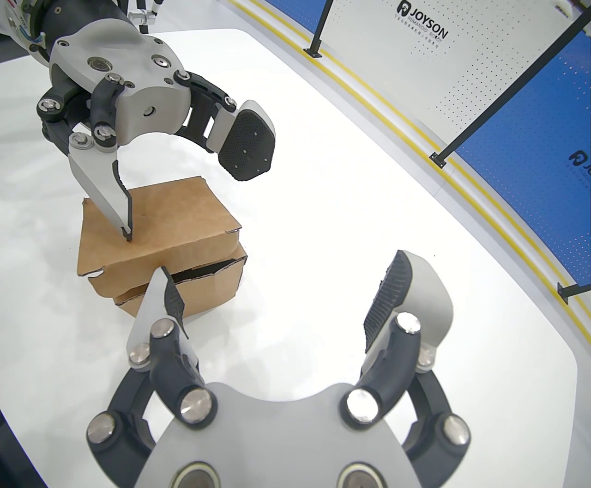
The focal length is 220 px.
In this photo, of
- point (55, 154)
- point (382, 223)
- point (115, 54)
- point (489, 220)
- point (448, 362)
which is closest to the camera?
point (115, 54)

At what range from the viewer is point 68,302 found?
18.8 cm

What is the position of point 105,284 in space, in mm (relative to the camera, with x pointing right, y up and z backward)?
(-96, -19, -119)

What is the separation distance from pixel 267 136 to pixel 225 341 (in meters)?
0.182

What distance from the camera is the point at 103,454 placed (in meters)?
0.059

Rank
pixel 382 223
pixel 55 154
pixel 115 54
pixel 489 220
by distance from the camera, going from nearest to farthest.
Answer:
pixel 115 54, pixel 55 154, pixel 382 223, pixel 489 220

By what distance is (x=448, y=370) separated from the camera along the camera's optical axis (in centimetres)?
27.2

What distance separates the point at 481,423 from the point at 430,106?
213.0 cm

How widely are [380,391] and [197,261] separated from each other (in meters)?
0.119

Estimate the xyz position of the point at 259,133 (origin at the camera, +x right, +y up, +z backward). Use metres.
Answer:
(-0.019, 0.083, -0.162)

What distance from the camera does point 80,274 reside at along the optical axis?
10.7 cm

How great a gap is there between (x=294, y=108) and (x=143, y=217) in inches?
14.69

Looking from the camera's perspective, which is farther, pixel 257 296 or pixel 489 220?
pixel 489 220

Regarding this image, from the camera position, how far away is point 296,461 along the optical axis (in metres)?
0.047

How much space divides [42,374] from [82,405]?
41 mm

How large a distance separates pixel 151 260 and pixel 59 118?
0.091 meters

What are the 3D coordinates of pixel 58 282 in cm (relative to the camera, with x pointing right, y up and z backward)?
(-19.9, -2.9, -19.2)

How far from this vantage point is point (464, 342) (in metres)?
0.297

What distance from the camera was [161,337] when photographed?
0.260ft

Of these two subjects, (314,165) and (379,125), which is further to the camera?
(379,125)

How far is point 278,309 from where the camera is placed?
0.788 feet

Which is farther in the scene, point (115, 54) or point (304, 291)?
point (304, 291)

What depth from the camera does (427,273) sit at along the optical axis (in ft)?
0.274
